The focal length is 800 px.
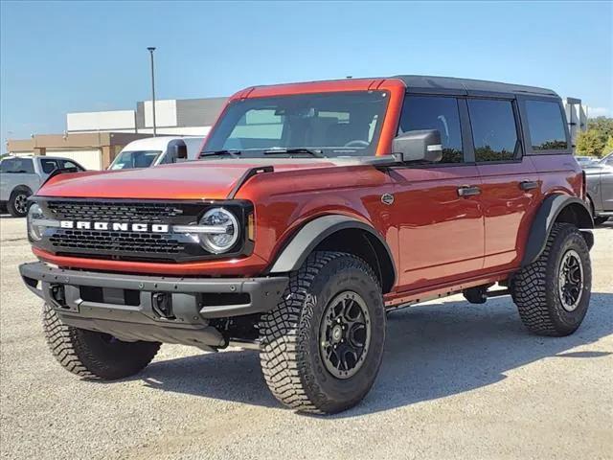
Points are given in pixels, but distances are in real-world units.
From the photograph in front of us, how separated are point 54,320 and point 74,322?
605 mm

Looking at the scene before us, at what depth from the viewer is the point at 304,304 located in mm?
4430

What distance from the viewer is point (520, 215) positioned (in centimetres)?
642

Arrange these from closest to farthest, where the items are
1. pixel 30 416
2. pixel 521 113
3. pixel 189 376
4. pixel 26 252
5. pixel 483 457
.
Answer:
1. pixel 483 457
2. pixel 30 416
3. pixel 189 376
4. pixel 521 113
5. pixel 26 252

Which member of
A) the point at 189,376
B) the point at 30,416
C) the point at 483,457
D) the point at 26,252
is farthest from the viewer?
the point at 26,252

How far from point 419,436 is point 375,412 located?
48 centimetres

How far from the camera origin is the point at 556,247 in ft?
22.0

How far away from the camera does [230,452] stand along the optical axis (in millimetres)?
4105

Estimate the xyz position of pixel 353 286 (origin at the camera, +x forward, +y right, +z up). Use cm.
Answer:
(472, 28, -33)

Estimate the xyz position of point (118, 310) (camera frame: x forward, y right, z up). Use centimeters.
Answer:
(439, -103, -44)

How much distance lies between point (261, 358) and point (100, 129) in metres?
71.6

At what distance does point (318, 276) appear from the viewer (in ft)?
14.8

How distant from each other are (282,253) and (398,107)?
5.55 feet

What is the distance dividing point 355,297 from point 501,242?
1.91m

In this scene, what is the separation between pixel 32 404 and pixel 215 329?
1492 mm

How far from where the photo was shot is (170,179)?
4551mm

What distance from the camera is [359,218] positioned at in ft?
15.9

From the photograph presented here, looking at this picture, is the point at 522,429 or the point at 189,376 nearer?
the point at 522,429

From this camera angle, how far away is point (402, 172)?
5.31 m

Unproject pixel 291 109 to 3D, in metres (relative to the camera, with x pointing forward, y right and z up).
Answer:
(5.92, -0.11, 0.88)

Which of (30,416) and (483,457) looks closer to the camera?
(483,457)

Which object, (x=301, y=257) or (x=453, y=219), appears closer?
(x=301, y=257)

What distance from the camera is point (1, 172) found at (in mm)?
22281
